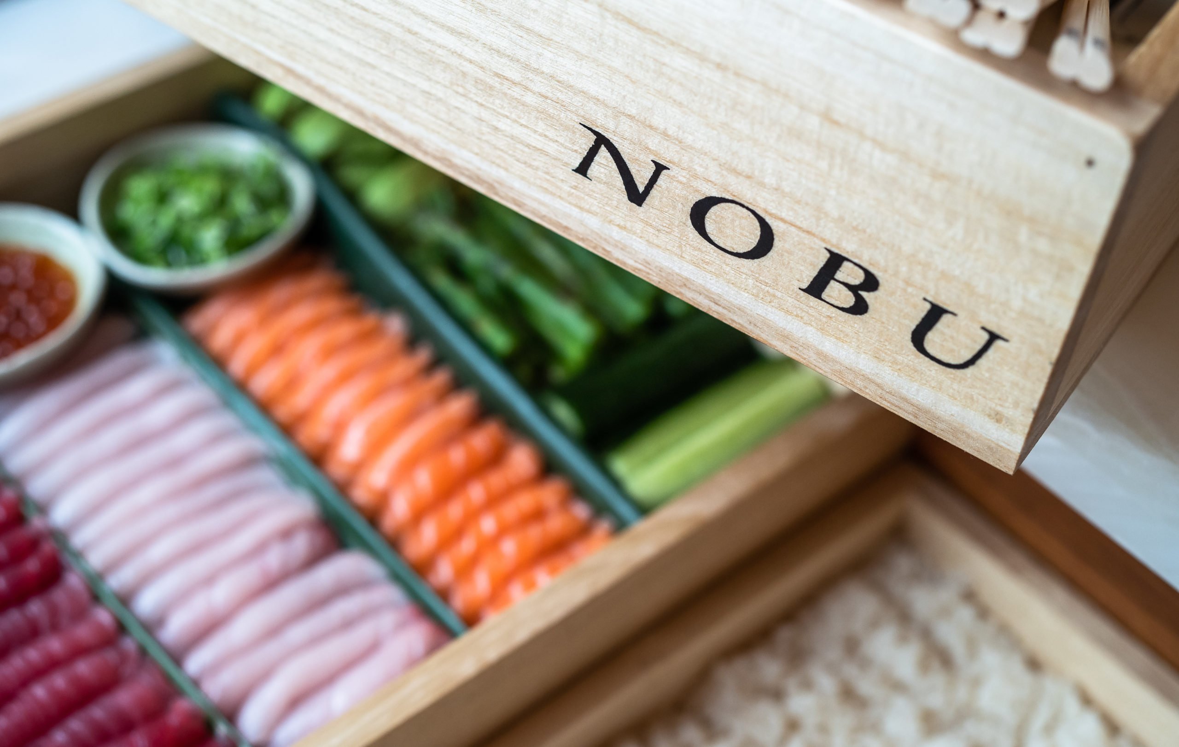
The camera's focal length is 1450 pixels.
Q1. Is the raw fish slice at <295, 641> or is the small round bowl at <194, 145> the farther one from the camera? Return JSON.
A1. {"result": "small round bowl"}

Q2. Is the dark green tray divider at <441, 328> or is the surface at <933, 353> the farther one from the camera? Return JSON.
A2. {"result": "dark green tray divider at <441, 328>"}

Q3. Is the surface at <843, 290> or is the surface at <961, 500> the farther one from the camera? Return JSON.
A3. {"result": "surface at <961, 500>"}

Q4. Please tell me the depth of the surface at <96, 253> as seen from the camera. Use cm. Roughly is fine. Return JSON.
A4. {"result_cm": 49}

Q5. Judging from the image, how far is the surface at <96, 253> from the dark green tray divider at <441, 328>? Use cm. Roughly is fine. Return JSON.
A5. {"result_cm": 12}

